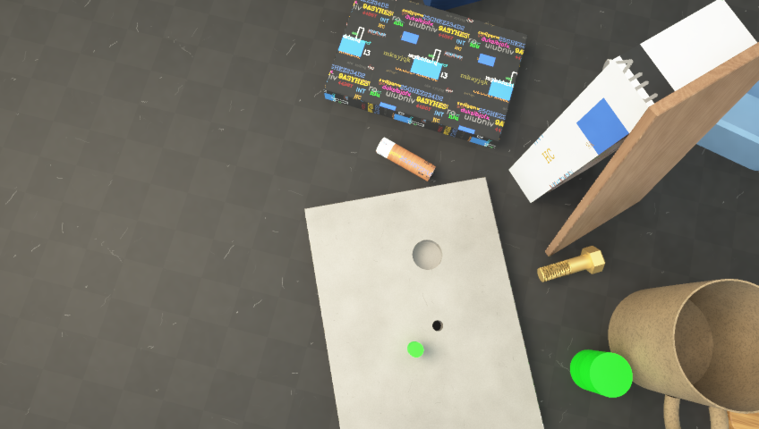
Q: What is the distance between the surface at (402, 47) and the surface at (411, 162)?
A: 99 mm
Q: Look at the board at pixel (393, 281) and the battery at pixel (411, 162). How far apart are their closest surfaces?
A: 6 mm
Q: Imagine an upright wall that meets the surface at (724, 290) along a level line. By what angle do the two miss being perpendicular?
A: 90°
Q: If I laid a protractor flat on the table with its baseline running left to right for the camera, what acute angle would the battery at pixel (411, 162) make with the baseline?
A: 30°
